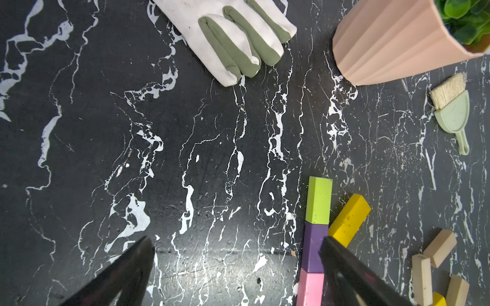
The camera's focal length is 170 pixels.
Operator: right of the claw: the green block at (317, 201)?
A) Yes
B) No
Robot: A)
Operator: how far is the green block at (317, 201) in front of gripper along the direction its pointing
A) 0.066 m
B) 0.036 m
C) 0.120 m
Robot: C)
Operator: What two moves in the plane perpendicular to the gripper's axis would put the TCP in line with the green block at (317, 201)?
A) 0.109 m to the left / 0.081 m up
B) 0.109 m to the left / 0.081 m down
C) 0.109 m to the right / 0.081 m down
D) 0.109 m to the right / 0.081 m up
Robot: C)
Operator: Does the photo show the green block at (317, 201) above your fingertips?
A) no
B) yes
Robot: B)
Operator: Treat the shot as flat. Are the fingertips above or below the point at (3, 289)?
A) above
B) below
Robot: A)
